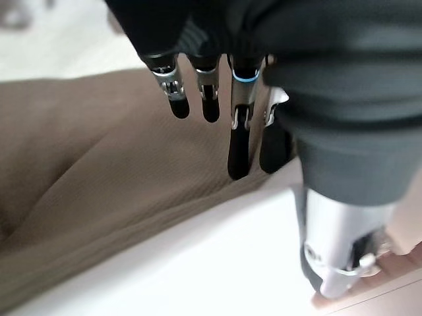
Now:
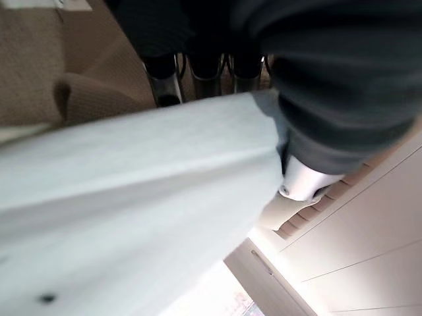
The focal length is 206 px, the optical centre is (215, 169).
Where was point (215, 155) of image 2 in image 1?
out of view
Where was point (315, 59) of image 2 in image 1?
on the gripper
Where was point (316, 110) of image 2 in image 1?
on the gripper
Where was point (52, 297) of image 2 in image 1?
out of view
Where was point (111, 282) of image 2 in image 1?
out of view
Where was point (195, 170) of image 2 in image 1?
out of view
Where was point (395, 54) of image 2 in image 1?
on the gripper
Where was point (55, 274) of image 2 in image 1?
out of view
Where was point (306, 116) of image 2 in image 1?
on the gripper
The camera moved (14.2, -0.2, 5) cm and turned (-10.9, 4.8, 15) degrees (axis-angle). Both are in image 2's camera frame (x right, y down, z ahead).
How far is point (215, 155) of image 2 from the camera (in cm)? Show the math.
Same point in image 1: out of view, so can't triangulate
Depth ~ 9.1 cm
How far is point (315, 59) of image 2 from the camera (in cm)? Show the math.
Same point in image 1: it moves with the camera, so can't triangulate
Depth ~ 5.5 cm
